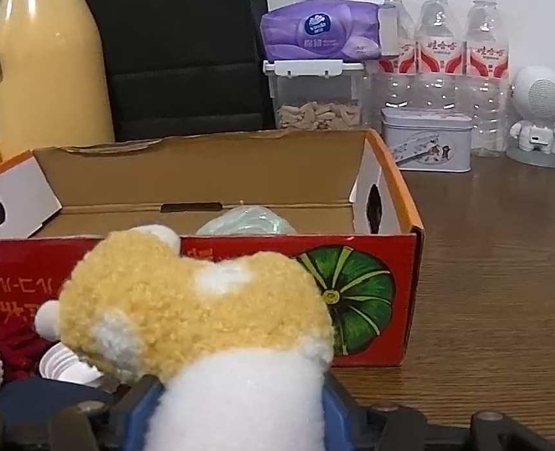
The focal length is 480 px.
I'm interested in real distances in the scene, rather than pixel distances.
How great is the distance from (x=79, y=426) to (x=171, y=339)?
0.183 ft

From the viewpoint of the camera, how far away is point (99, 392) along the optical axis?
0.563 ft

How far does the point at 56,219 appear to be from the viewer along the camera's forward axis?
438mm

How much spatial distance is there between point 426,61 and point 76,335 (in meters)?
0.557

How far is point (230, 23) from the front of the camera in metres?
0.529

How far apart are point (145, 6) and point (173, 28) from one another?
5.0 cm

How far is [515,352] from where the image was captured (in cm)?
22.7

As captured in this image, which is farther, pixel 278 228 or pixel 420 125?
pixel 420 125

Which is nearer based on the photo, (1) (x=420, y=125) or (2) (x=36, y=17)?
(2) (x=36, y=17)

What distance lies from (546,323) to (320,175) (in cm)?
23.1

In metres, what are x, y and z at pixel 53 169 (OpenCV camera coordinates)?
(-0.219, -0.059, 0.438)

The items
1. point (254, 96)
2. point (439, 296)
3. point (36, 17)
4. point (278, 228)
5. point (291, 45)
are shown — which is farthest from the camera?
point (254, 96)

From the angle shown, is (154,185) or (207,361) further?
(154,185)

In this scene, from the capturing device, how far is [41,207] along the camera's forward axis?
424mm

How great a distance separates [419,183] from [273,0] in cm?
32.4

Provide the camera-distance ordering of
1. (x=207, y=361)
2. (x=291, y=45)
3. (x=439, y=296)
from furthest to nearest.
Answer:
(x=291, y=45)
(x=439, y=296)
(x=207, y=361)

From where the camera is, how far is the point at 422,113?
21.23 inches

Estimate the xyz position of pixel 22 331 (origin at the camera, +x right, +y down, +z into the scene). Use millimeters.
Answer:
(-127, 51, 212)

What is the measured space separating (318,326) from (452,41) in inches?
21.36

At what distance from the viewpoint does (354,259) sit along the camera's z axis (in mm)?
199

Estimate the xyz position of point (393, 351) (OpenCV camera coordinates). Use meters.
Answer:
(0.055, 0.058, 0.217)

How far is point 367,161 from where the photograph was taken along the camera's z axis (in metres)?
0.380

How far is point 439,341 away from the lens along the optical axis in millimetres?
242
